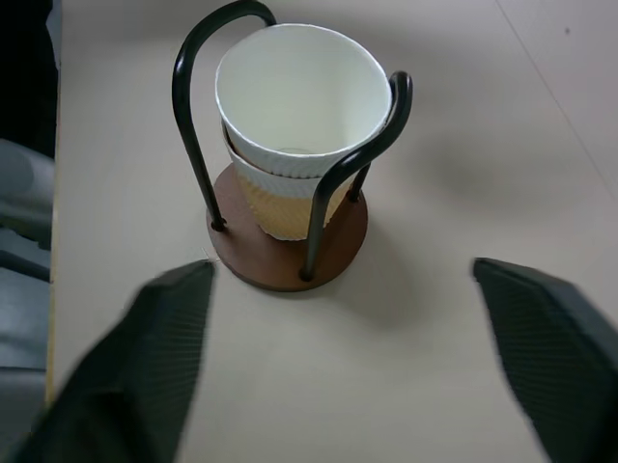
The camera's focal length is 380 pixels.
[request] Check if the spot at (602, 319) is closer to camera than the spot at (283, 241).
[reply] yep
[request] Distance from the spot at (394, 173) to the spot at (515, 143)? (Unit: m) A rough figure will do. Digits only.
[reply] 0.11
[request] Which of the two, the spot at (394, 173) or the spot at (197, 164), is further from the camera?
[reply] spot at (394, 173)
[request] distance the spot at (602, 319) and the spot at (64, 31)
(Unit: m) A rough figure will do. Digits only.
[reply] 0.38
